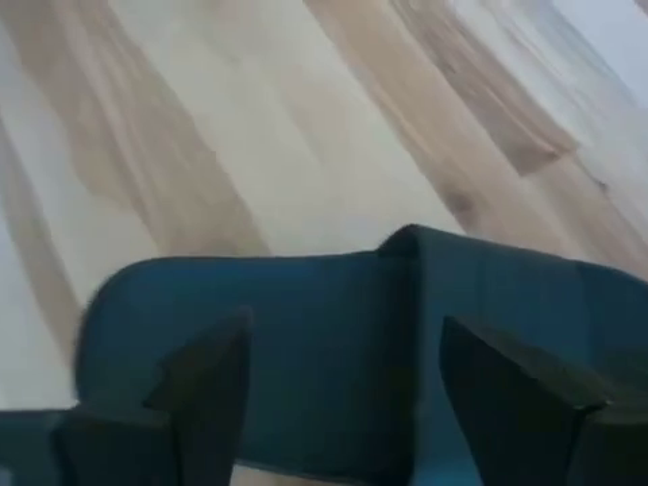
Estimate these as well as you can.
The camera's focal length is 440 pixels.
Question: camera to the spot at pixel column 604, row 146 distance pls
Answer: About 239 millimeters.

Question: camera to the spot at pixel column 35, row 165 distance pls
Answer: About 218 millimeters.

Question: camera to the spot at pixel column 164, row 404 distance pls
Answer: About 58 millimeters.

Question: camera to the spot at pixel column 558, row 389 distance pls
Answer: About 65 millimeters.

Question: camera to the spot at pixel column 308, row 417 distance pls
Answer: About 165 millimeters.

Question: camera to the spot at pixel column 385, row 374 distance pls
Answer: About 167 millimeters.

